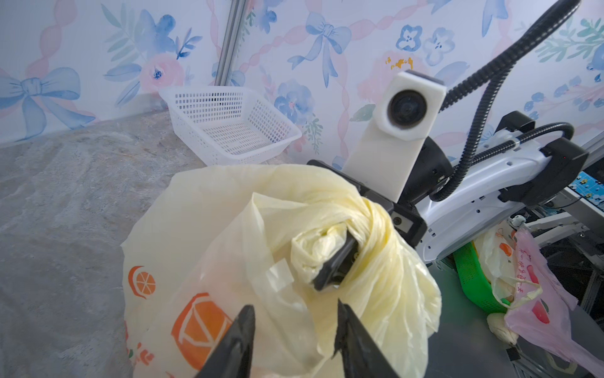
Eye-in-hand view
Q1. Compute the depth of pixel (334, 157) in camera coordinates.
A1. approximately 78.8 cm

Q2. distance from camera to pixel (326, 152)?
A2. approximately 79.2 cm

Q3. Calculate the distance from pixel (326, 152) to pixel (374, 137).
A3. approximately 65.1 cm

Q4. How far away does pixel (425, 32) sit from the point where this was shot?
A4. approximately 55.1 cm

